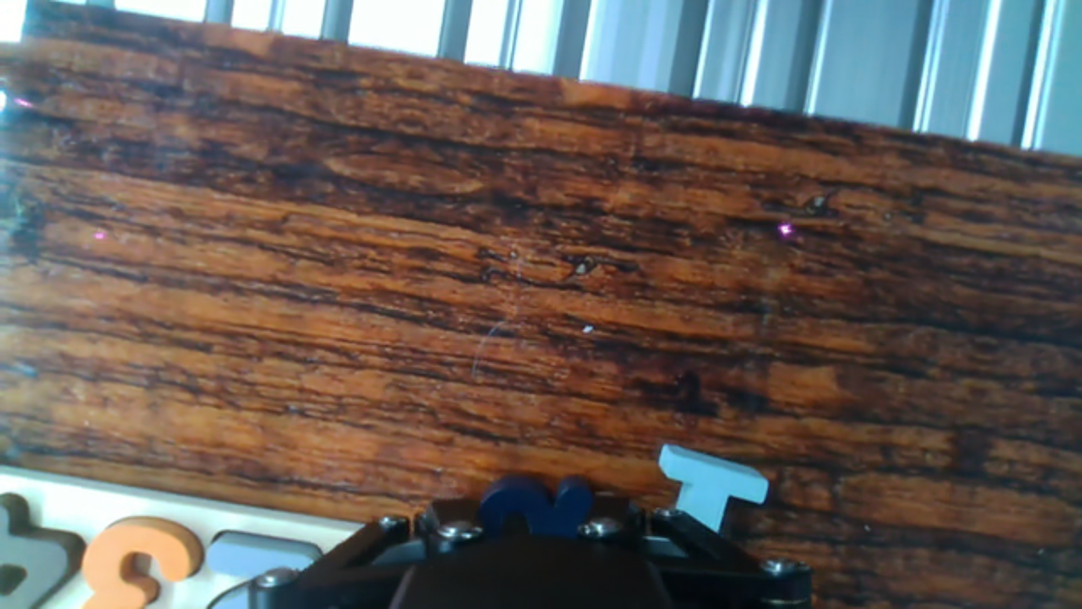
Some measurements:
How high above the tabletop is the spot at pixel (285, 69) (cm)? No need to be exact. ~0 centimeters
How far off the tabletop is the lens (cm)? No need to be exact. ~26 centimeters
